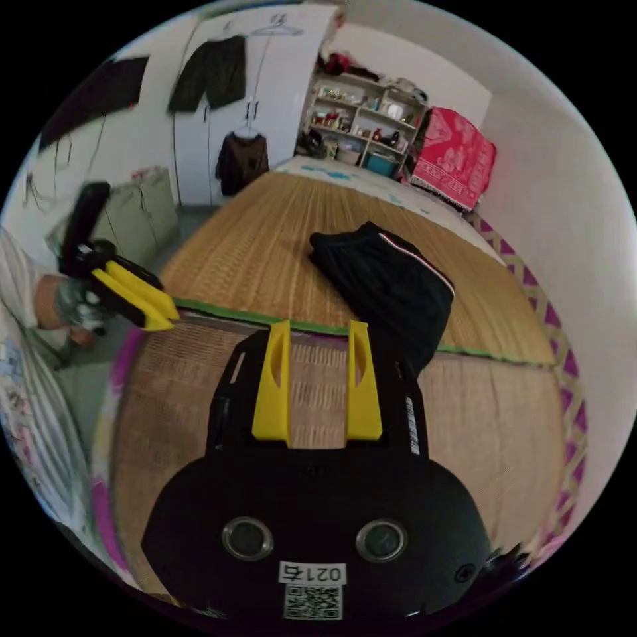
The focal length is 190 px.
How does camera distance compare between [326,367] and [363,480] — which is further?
[326,367]

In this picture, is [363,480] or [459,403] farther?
[459,403]

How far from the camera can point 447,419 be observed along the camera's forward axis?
0.965 ft

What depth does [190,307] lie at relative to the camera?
0.974 ft

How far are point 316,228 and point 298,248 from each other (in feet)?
0.458

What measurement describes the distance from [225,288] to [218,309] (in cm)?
5.4

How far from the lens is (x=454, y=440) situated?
0.888 feet

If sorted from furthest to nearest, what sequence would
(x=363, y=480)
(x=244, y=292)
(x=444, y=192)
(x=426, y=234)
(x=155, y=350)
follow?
(x=444, y=192) > (x=426, y=234) > (x=244, y=292) > (x=155, y=350) > (x=363, y=480)

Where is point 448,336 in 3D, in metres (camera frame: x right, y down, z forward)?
(0.330, 0.033, 0.416)

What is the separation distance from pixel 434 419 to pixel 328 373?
227 millimetres

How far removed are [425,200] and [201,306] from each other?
2.123 m

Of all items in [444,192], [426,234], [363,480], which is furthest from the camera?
[444,192]

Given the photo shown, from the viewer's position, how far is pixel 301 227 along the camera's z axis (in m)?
0.536

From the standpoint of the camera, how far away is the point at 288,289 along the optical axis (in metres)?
0.378

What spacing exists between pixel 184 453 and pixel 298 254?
46.4cm

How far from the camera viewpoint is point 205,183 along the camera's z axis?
1646mm

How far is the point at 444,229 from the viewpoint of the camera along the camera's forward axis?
101.8 centimetres

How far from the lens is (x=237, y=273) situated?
0.370m

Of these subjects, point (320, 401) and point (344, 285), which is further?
point (344, 285)

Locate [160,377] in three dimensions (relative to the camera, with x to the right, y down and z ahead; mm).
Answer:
(-250, 84, 223)

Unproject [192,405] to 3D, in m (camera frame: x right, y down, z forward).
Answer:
(-0.185, 0.118, 0.217)

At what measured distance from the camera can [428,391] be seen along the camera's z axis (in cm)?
31.9

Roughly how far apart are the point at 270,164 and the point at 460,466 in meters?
2.544
